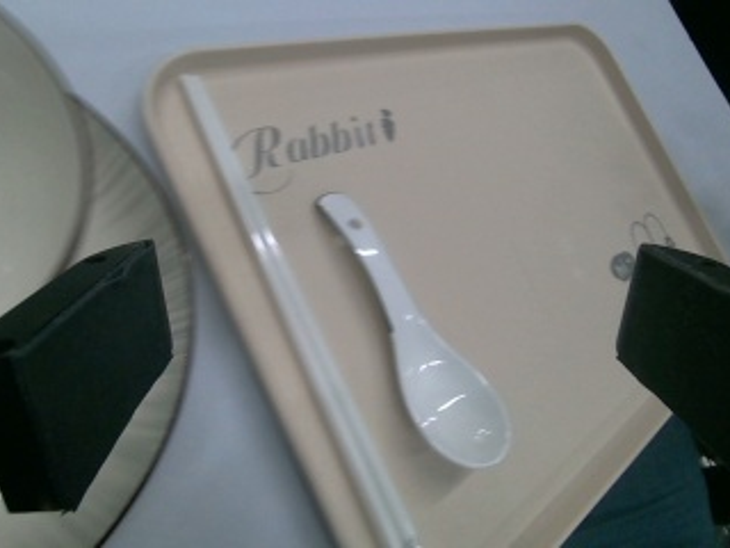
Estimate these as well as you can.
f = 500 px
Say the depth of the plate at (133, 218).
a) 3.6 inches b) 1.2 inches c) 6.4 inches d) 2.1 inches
c
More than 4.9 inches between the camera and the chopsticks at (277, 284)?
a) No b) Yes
b
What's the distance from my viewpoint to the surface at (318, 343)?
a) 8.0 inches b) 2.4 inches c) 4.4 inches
a
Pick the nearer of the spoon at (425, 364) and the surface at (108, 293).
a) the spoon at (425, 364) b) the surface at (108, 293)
b
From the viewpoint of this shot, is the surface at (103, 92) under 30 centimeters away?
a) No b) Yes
b
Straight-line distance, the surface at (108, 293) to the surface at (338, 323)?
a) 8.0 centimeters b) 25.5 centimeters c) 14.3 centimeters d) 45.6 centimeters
c
